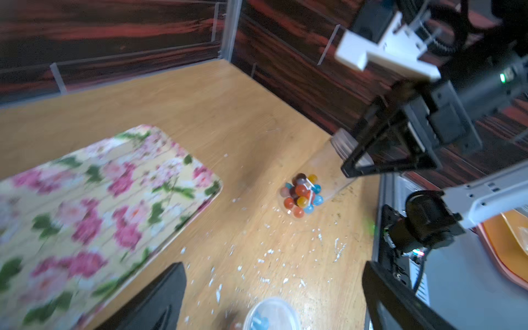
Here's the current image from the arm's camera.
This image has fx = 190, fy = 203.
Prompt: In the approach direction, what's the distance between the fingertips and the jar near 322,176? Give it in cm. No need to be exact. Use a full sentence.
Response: Counting only the direction the gripper points, the jar near 322,176 is ahead of the jaw tips by 14 centimeters.

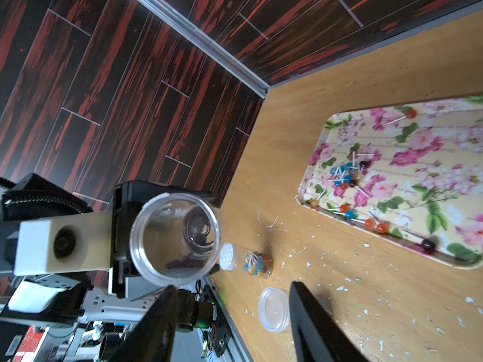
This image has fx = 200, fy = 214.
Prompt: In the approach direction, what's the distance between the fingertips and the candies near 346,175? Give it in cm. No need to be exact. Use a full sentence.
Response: Counting only the direction the gripper points, the candies near 346,175 is ahead of the jaw tips by 30 centimeters.

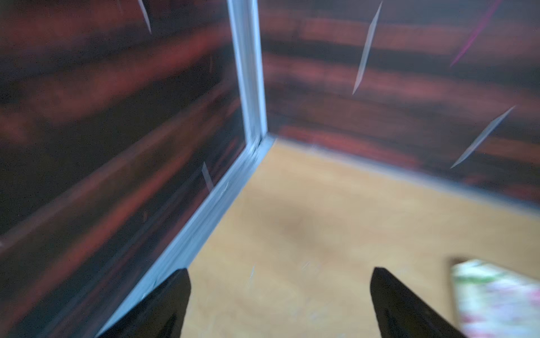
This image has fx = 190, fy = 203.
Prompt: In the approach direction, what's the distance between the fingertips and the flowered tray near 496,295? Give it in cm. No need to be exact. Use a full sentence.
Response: Counting only the direction the gripper points, the flowered tray near 496,295 is ahead of the jaw tips by 10 centimeters.

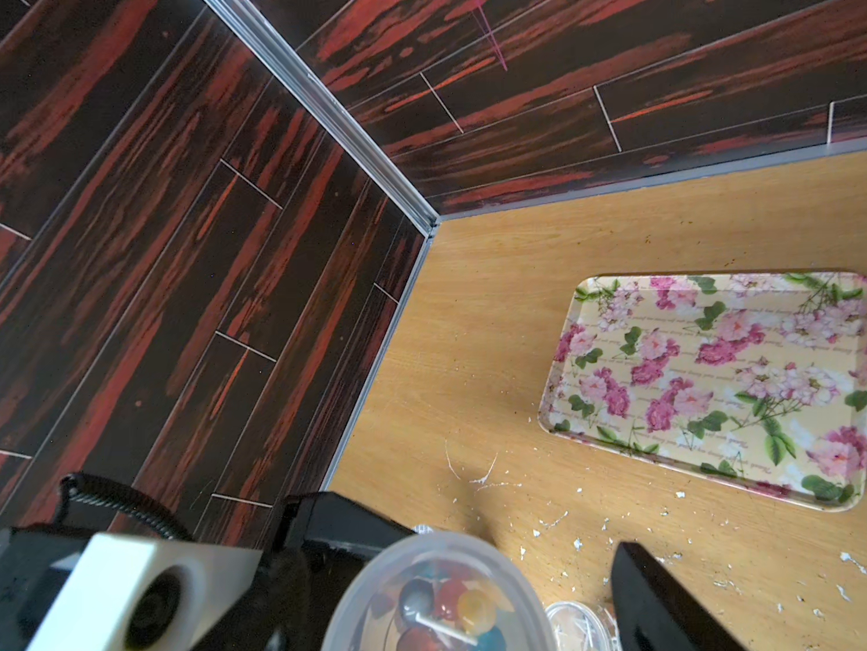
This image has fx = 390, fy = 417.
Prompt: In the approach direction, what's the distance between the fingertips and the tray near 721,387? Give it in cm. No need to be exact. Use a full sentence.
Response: Counting only the direction the gripper points, the tray near 721,387 is ahead of the jaw tips by 28 centimeters.

